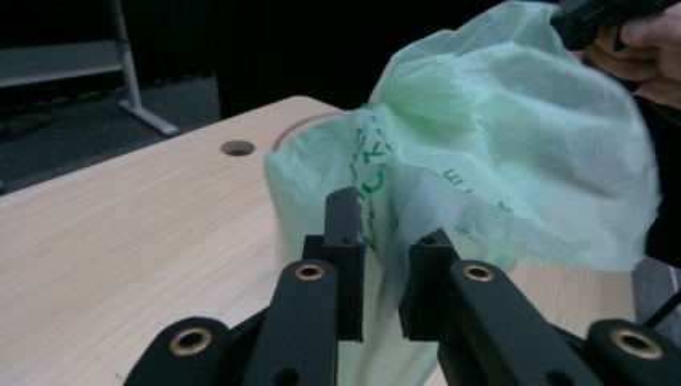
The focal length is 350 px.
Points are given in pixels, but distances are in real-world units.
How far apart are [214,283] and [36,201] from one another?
0.228 metres

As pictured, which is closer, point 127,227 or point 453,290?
point 453,290

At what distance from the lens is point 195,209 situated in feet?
1.279

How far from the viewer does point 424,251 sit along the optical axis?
2.99 inches

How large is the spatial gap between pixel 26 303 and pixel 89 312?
1.96 inches

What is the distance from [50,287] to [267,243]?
0.185 metres

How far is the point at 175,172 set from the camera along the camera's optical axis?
1.446ft

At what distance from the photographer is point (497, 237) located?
10.2cm

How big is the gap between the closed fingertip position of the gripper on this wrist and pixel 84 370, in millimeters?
256

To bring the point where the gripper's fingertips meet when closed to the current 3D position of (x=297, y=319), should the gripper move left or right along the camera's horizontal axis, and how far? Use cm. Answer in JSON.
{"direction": "left", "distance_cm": 1.7}

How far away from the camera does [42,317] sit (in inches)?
10.51

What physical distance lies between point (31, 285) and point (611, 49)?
496 mm

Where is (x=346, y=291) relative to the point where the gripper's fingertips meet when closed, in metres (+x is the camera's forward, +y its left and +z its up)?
(-0.035, 0.009, -0.015)

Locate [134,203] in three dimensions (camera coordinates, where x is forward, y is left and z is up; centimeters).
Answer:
(38.4, 22.8, -1.2)

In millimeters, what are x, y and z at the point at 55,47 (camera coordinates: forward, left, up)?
(1575, 1294, 661)

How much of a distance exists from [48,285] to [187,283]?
110 mm

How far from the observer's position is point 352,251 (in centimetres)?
7.7

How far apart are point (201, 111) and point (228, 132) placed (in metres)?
1.669

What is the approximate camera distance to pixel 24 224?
33.9cm

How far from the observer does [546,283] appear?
37.1cm

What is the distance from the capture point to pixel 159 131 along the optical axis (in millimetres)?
1798

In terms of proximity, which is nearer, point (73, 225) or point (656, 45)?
point (656, 45)

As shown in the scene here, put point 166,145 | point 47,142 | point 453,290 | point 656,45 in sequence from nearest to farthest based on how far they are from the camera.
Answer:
1. point 453,290
2. point 656,45
3. point 166,145
4. point 47,142

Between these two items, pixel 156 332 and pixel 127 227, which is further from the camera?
pixel 127 227

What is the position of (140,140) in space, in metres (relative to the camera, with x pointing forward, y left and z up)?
(1.721, 0.987, 0.256)

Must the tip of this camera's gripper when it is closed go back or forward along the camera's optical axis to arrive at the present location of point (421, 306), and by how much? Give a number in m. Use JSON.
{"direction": "back", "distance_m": 0.035}

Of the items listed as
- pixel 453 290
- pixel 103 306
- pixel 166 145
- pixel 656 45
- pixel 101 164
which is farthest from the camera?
pixel 166 145
